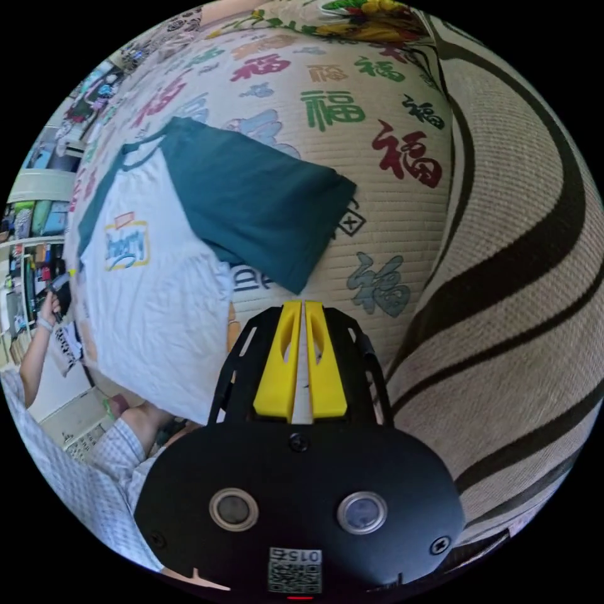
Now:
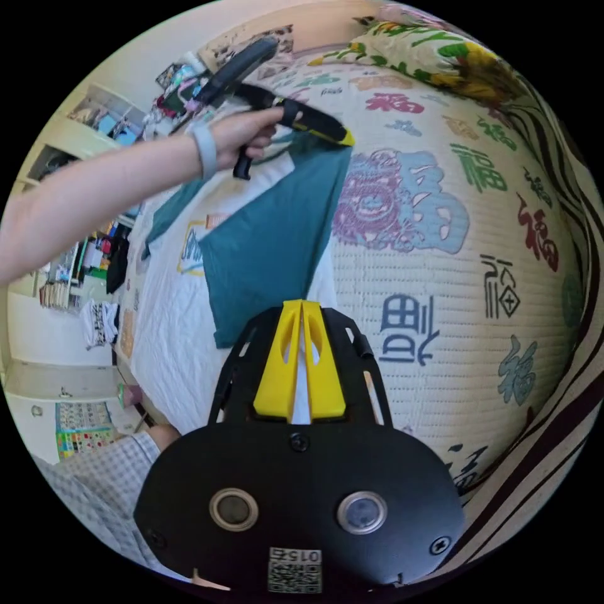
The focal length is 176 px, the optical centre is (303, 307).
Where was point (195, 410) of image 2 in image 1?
[151, 373]
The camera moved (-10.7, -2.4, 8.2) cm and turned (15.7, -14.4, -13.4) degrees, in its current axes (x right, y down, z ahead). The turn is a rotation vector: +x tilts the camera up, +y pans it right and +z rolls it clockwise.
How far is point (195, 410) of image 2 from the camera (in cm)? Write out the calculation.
Same point in image 1: (151, 373)
Lens distortion: too large to triangulate
Estimated depth ≈ 24.7 cm
